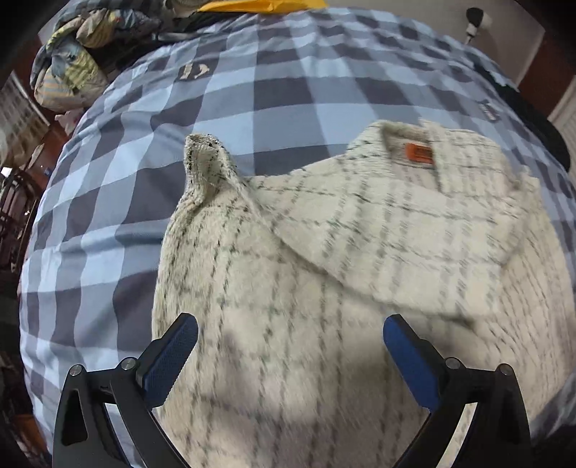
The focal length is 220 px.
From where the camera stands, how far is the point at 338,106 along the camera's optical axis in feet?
0.80

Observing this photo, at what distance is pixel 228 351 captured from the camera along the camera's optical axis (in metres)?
0.12

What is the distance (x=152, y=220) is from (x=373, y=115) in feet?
0.96

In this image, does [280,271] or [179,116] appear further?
[179,116]

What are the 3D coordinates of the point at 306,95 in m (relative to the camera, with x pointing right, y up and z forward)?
(0.021, 0.210, 0.253)

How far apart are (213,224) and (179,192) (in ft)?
0.28

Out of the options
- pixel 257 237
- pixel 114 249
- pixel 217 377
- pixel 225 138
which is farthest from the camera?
pixel 225 138

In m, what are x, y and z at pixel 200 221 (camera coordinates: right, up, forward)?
(-0.070, 0.021, 0.160)

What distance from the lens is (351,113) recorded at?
24.0 cm

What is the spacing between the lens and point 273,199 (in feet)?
0.56

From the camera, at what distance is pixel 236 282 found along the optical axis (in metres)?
0.14

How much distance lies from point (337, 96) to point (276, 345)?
30.7cm

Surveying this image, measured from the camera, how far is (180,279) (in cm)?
14.3

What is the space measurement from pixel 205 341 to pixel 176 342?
0.158 ft

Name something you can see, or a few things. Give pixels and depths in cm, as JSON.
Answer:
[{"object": "blue plaid bedspread", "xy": [252, 90], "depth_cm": 26.0}]

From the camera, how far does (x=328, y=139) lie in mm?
223

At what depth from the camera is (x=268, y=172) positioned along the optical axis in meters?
0.21

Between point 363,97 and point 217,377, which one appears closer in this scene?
point 217,377
